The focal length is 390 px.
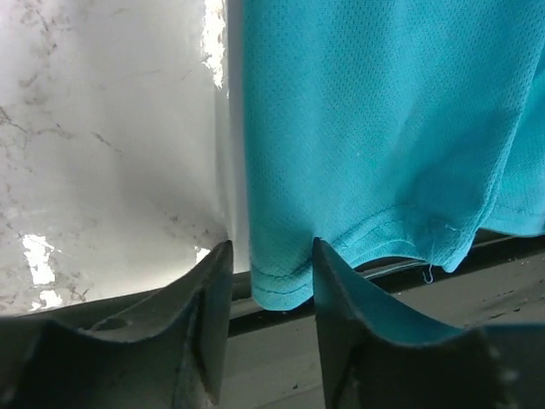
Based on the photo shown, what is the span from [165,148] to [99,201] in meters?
0.026

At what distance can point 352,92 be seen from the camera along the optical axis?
128mm

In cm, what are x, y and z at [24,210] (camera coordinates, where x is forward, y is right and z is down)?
(11.2, -7.2, 0.2)

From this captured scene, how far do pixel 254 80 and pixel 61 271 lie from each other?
88 mm

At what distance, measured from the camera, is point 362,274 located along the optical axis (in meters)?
0.209

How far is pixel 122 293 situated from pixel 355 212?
0.095 m

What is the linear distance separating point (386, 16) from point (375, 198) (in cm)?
7.1

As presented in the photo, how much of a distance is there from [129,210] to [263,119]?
5.2 centimetres

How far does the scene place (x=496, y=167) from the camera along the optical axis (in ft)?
0.464

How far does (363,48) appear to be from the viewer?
0.395 ft

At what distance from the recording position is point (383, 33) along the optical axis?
0.393 feet

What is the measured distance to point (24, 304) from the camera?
0.427ft

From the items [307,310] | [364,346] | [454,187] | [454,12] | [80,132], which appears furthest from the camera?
[307,310]

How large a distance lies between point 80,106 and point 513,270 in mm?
297

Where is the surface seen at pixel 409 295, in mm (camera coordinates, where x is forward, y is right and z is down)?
(233, 82, 54)

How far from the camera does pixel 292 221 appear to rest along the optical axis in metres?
0.141

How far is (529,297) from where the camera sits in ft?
1.045

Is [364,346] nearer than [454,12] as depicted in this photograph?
Yes

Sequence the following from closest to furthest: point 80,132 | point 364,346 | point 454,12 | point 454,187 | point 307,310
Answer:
point 364,346 → point 80,132 → point 454,12 → point 454,187 → point 307,310

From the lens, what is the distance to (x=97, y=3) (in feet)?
0.298

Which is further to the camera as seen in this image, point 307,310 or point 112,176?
point 307,310

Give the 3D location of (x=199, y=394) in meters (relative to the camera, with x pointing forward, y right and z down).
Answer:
(0.085, -0.016, 0.041)

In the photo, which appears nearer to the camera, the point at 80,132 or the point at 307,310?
the point at 80,132
